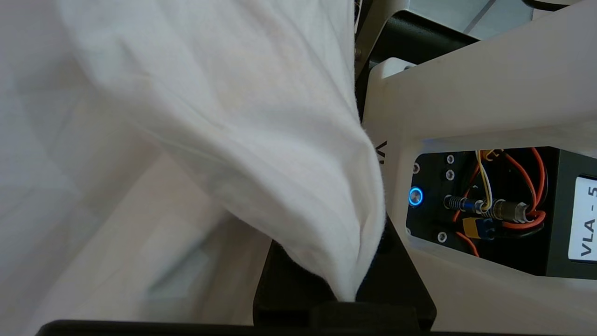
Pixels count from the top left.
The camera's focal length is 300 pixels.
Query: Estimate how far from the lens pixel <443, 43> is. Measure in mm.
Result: Roughly 253 mm from the viewpoint.
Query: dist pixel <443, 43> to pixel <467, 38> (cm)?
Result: roughly 2.5 cm
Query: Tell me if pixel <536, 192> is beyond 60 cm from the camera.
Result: no
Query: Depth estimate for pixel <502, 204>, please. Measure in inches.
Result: Around 9.9 in.
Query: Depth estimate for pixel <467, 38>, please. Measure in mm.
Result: 258 mm from the camera.
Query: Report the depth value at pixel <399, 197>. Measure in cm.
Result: The depth is 19.8 cm.
